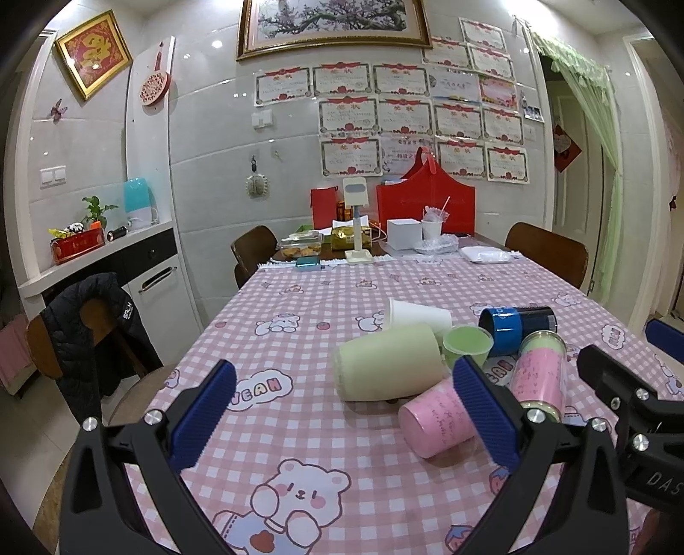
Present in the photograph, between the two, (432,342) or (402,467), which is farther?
(432,342)

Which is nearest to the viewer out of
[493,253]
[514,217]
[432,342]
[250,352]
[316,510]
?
[316,510]

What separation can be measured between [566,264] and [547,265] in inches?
3.10

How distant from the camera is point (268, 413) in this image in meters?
0.247

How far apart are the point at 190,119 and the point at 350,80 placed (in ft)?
2.639

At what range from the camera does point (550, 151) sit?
37.71 inches

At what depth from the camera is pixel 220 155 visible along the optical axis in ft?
3.416

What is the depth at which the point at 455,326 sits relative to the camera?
309mm

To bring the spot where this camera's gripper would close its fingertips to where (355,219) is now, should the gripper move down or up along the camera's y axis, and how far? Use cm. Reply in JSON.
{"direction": "up", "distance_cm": 21.3}

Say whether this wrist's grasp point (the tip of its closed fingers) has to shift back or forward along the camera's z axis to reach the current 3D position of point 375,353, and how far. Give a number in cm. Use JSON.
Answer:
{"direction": "forward", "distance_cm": 10.8}

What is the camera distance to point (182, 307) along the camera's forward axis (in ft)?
3.969

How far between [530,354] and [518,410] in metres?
0.203

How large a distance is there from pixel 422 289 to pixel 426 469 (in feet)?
1.259

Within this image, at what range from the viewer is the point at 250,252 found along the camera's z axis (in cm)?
77.6

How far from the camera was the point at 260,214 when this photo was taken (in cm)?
115.5

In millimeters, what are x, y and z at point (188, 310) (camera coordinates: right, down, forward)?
(-849, 134, 1262)

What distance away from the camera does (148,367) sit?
0.730 m

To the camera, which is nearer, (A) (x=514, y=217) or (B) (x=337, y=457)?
(B) (x=337, y=457)

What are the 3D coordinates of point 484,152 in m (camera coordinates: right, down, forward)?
(0.673, -0.636, 1.008)

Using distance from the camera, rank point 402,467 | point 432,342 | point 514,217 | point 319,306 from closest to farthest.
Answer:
point 402,467
point 432,342
point 319,306
point 514,217

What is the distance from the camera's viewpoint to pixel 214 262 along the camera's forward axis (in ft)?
4.097

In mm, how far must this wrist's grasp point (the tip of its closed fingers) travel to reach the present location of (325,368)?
201

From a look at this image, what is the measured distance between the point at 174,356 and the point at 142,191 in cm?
86.0

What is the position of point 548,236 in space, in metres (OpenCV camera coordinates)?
(0.711, -0.170, 0.694)

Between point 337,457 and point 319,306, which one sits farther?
point 319,306

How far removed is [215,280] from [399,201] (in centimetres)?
99.8

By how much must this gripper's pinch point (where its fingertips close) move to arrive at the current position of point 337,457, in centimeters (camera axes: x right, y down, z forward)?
(-0.4, 11.7, 6.6)
